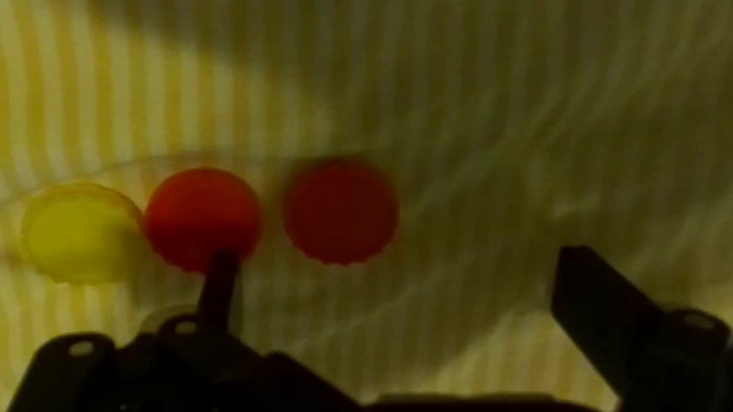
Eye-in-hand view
The Euclidean distance from the brighter orange-red disc located at <202, 214> to the shaded red disc located at <342, 212> measures 36 millimetres.
A gripper closing on the shaded red disc located at <342, 212> needs an opening of about 30 millimetres.
